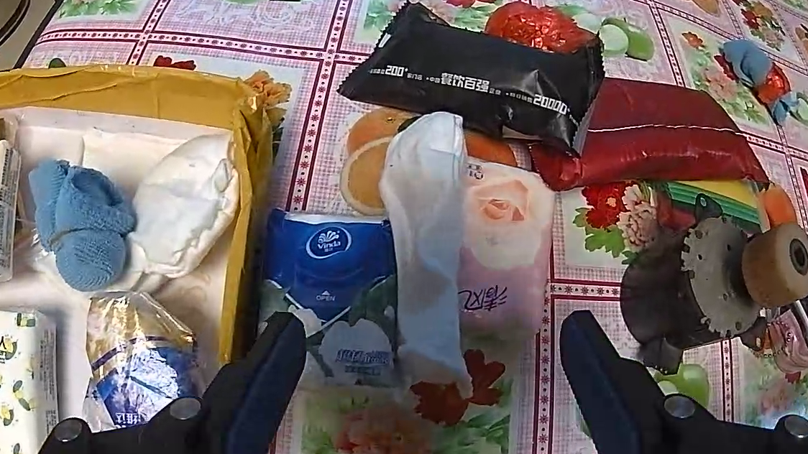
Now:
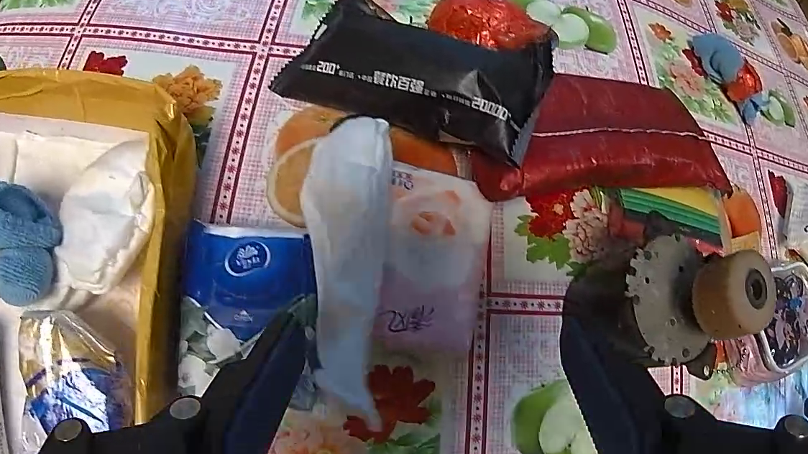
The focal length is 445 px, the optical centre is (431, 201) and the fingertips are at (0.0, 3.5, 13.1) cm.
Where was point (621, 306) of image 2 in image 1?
[678, 280]
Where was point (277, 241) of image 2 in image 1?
[357, 226]
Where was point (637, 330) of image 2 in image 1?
[695, 301]
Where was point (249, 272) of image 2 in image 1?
[331, 255]
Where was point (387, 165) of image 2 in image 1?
[463, 153]
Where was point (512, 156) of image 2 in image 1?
[573, 146]
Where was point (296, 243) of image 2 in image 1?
[375, 228]
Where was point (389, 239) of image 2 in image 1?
[464, 223]
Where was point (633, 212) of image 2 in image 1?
[680, 203]
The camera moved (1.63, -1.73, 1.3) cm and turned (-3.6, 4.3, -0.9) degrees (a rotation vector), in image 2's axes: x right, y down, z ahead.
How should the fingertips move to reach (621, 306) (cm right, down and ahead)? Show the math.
Same point in image 1: (678, 280)
Lens distortion: large, but it mostly cancels out here
Without the rotation = (678, 280) rotated by (3.6, -4.3, 0.9) degrees = (633, 252)
Parallax in y = 252 - 306 = -54 px
Pixels from centre = 252 - 201 = 51 px
Depth = (focal length * move down - pixels from centre * move ahead) / parallax = (445 * (-1.73) - 51 * 1.3) / (-54) = (-769.85 - 66.3) / (-54) = -836.15 / (-54) = 15.5 cm
Right of the camera ≈ 7.3 cm
Down from the camera ≈ 4.0 cm
From the fingertips = (right, down, depth) - fingertips = (7.3, 4.0, 15.5) - (0.0, 3.5, 13.1) = (7.3, 0.5, 2.4) cm
Would the fingertips close on that exact spot? no
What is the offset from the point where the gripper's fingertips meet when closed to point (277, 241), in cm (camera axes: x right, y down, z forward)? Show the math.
Same point in image 1: (357, 226)
Lens distortion: too large to triangulate
Depth ≈ 16.7 cm
Right of the camera ≈ -6.0 cm
Down from the camera ≈ 1.5 cm
From the fingertips = (right, down, depth) - fingertips = (-6.0, 1.5, 16.7) - (0.0, 3.5, 13.1) = (-6.0, -2.0, 3.6) cm
Would the fingertips close on that exact spot? no
